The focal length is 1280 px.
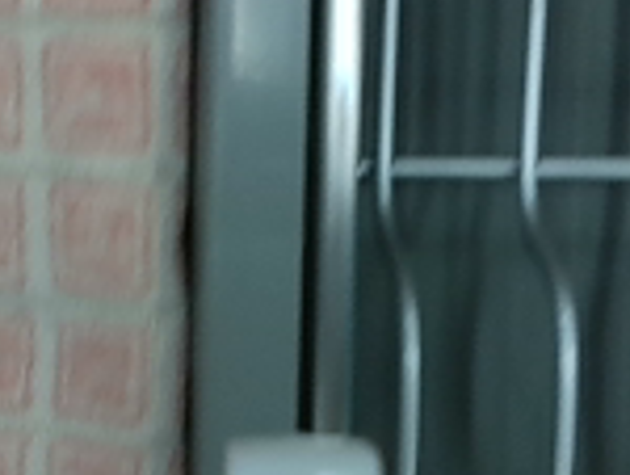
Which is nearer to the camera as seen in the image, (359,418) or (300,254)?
(300,254)

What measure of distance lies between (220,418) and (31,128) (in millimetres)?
58

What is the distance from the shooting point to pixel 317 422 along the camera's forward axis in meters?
0.21

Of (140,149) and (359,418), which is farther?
(359,418)

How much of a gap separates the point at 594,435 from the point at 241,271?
135mm

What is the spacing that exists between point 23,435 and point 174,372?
0.03m

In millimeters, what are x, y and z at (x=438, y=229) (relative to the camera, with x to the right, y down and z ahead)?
(28, -2, 300)

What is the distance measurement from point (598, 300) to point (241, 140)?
0.433 feet

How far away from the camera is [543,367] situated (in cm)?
30.5

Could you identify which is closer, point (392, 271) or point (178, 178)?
point (178, 178)

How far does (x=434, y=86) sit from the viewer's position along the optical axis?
297mm

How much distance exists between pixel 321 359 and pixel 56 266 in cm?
4.8

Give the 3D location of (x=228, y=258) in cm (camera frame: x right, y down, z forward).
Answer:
(-1.4, 0.3, 20.4)

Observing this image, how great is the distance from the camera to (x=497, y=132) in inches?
11.82

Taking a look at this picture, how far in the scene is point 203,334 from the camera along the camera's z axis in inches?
8.20

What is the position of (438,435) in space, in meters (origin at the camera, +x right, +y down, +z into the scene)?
(0.029, 0.046, 0.303)

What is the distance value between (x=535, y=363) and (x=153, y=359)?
119mm

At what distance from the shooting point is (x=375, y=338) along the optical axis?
298mm

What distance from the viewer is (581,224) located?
304mm

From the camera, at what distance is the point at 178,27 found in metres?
0.21

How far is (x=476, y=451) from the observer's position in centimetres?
30.4
